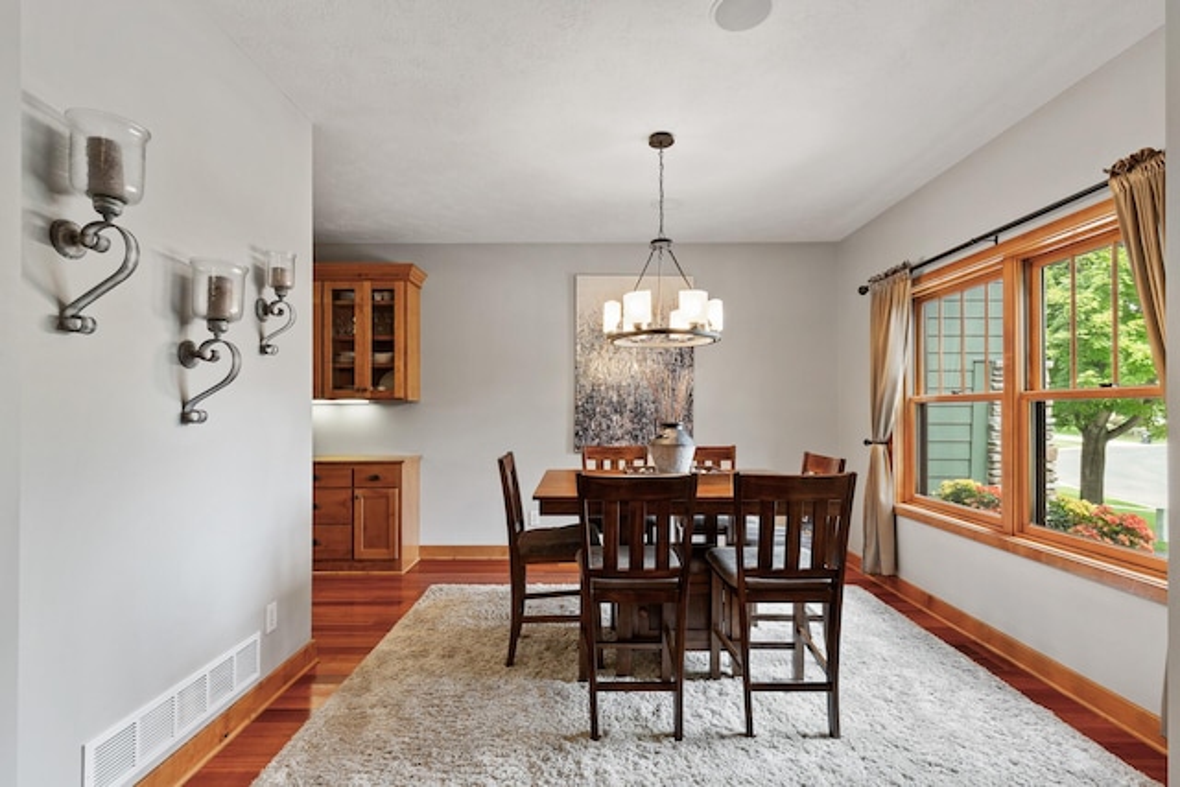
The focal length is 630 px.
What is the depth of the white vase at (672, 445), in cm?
324.6
